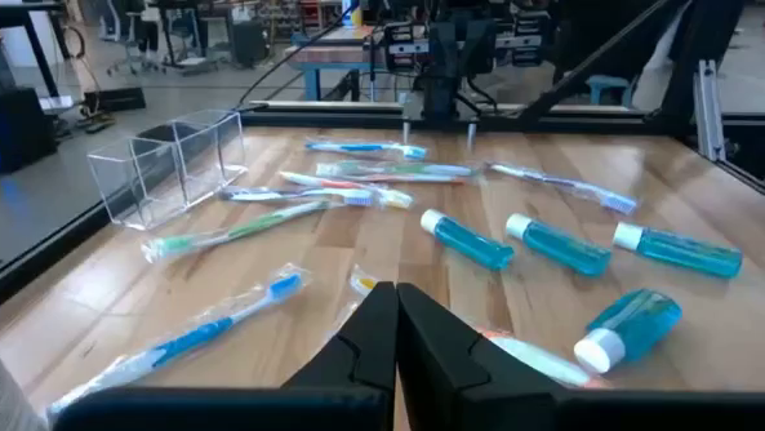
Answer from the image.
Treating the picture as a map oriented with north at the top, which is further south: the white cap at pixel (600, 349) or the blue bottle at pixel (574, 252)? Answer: the white cap
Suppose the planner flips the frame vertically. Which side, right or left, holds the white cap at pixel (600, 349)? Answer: right
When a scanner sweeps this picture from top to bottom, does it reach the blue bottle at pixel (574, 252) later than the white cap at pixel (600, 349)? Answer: no
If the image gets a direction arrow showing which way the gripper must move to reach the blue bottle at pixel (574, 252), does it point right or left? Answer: right
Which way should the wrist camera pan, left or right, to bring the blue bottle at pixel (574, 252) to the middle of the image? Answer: right
